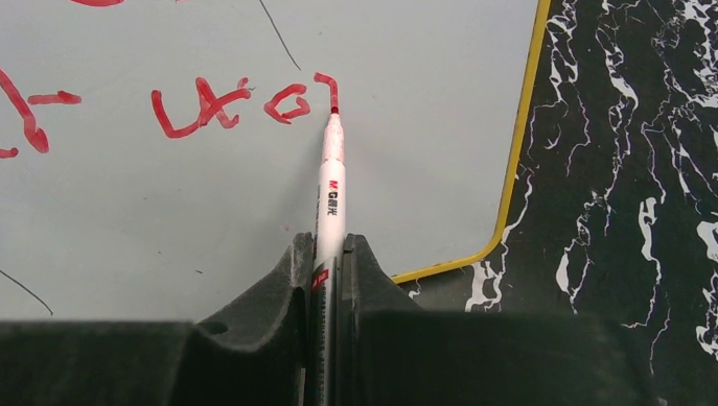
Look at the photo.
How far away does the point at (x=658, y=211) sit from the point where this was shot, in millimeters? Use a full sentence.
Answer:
In camera coordinates, the point at (x=658, y=211) has a depth of 330 mm.
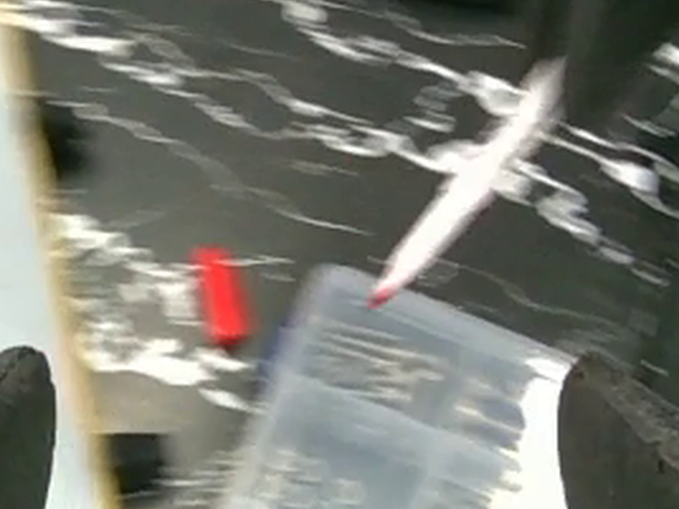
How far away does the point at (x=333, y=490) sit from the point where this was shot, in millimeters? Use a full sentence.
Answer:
In camera coordinates, the point at (x=333, y=490) has a depth of 389 mm.
